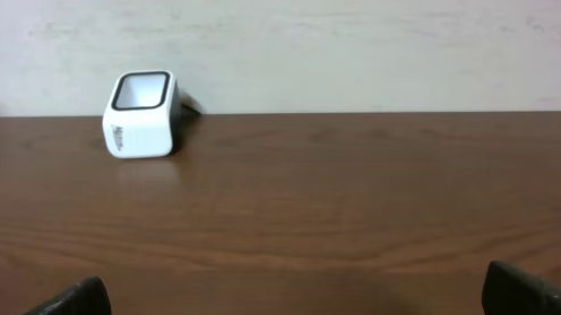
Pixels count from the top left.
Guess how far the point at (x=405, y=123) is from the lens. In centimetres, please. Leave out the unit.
55.5
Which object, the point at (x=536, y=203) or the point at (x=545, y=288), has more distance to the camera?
point at (x=536, y=203)
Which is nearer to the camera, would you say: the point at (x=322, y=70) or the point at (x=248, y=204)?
point at (x=248, y=204)
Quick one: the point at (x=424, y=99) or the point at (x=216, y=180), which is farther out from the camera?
point at (x=424, y=99)
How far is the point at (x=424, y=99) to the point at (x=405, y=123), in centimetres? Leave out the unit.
5.3
